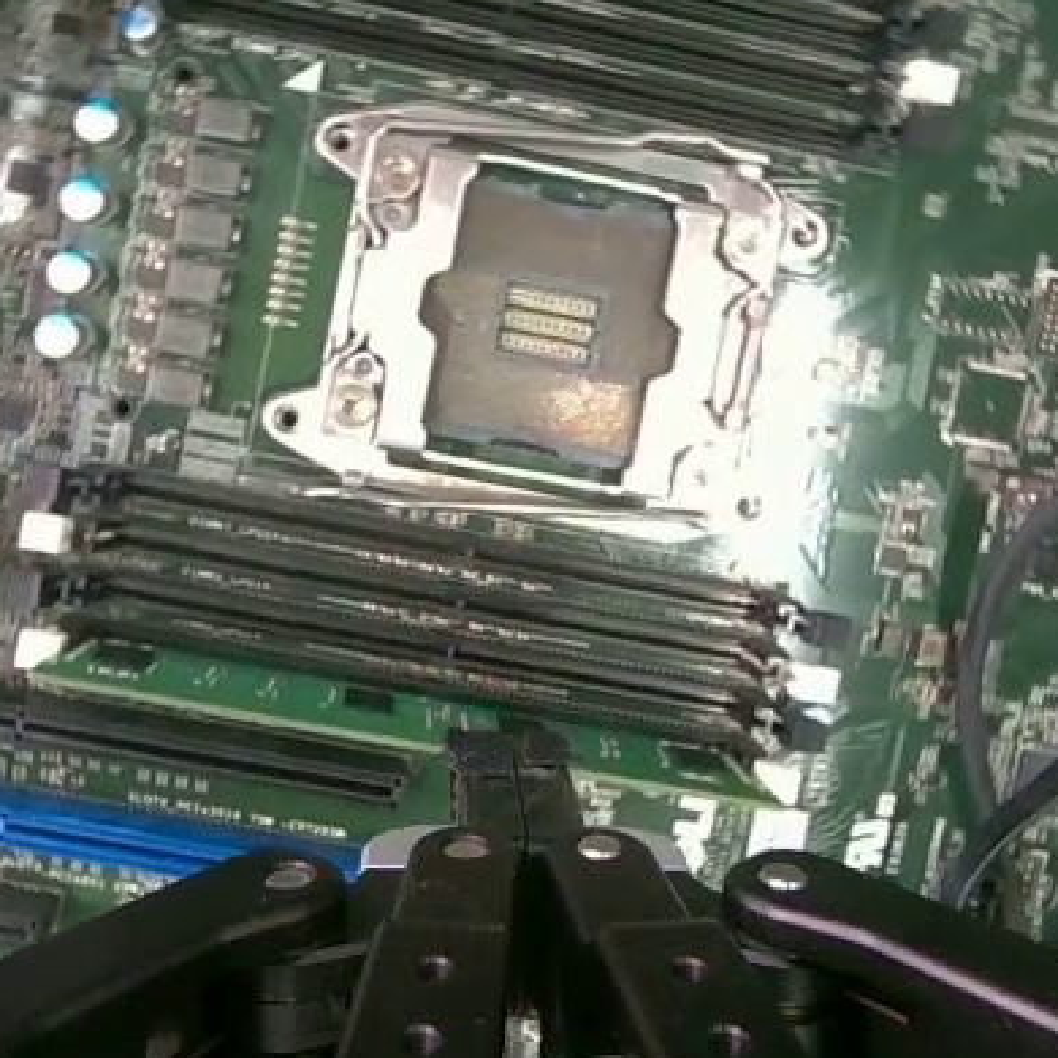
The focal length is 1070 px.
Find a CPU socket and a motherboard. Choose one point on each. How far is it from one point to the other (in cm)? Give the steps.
CPU socket: pixel (552, 313), depth ≈ 21.1 cm
Motherboard: pixel (356, 288), depth ≈ 21.0 cm
Difference across the image ≈ 3.9 cm
Depth difference = 21.1 - 21.0 = 0.1 cm
Distance = √(difference across the image² + depth difference²) = √(3.9² + 0.1²) = 3.9 cm
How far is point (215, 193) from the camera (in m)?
0.20
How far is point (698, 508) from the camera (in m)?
0.21
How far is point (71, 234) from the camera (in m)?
0.21
